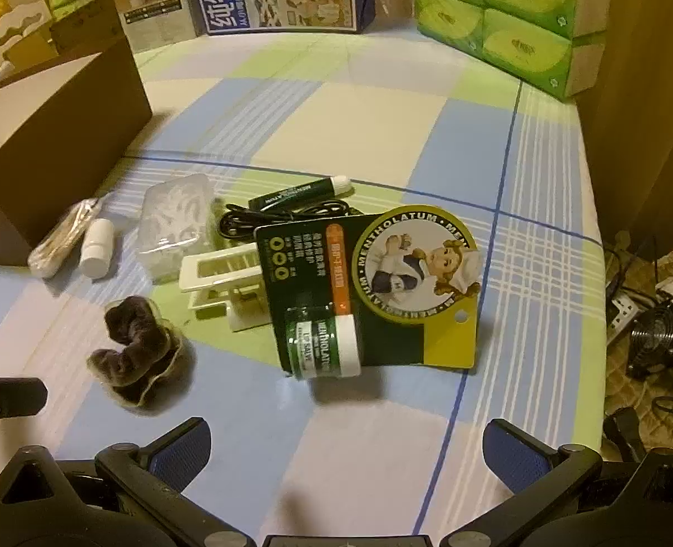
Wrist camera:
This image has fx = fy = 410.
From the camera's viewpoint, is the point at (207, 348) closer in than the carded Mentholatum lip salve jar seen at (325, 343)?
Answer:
no
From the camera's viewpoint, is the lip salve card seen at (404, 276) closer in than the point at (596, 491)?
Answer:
no
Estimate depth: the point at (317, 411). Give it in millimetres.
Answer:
around 228 millimetres
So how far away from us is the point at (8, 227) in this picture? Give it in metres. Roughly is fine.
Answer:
around 0.28 metres
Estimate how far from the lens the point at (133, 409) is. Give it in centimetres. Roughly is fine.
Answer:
around 23 centimetres
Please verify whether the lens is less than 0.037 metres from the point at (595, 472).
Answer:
no
